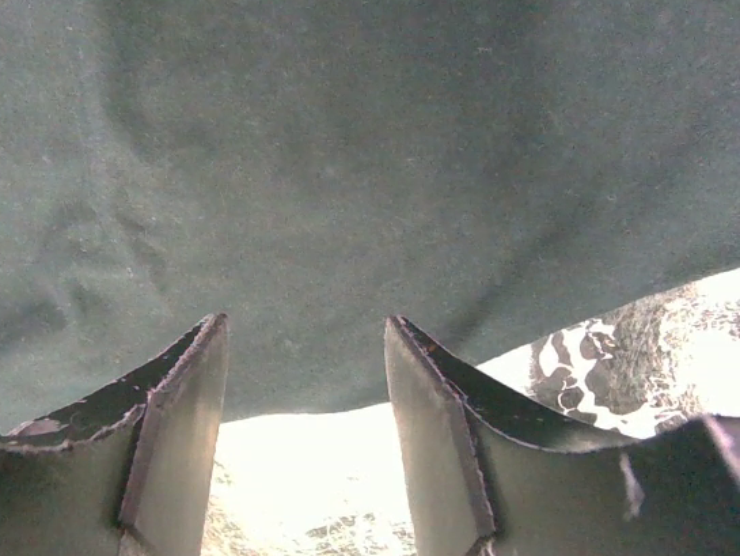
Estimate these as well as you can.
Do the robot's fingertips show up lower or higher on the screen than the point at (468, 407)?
higher
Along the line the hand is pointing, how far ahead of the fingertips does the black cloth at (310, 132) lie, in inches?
2.3 inches
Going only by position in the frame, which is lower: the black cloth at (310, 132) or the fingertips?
the fingertips
